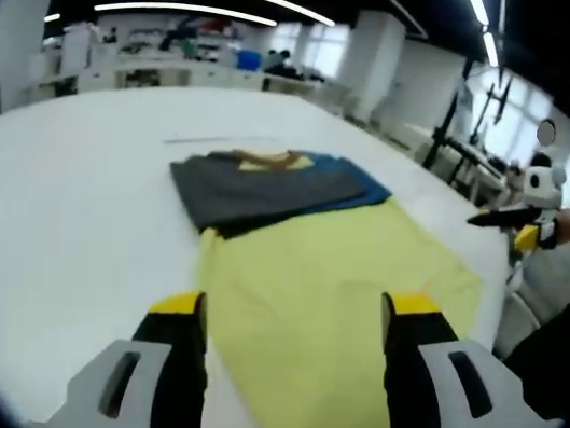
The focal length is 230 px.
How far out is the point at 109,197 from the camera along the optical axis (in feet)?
0.72

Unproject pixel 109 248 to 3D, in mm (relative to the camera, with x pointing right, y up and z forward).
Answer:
(-170, -37, 172)

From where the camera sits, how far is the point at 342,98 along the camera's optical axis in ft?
7.84

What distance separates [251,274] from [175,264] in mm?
71

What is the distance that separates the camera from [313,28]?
14.108 ft

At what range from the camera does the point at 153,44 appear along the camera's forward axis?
3714 mm

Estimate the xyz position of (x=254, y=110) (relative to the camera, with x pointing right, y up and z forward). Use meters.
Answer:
(-0.099, 0.329, 0.676)

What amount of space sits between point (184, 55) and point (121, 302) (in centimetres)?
599.6

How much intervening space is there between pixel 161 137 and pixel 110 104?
0.38 meters

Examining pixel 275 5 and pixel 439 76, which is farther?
pixel 275 5

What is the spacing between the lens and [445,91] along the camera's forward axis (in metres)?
3.07

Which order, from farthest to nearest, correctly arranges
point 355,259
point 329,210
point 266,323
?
point 329,210
point 355,259
point 266,323

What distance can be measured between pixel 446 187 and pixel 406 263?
505mm

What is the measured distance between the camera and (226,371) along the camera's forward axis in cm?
12.8

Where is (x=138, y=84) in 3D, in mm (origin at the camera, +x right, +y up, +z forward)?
(-2793, 2347, 3129)

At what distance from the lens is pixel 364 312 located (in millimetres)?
194

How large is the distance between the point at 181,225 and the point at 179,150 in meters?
0.19

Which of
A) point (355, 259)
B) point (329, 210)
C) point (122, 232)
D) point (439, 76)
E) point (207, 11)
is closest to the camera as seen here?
point (122, 232)

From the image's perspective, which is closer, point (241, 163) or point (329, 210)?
point (329, 210)

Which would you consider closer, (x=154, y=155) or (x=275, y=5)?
(x=154, y=155)

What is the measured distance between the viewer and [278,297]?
189mm

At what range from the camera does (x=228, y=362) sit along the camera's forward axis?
134 mm

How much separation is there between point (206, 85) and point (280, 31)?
4.76 metres
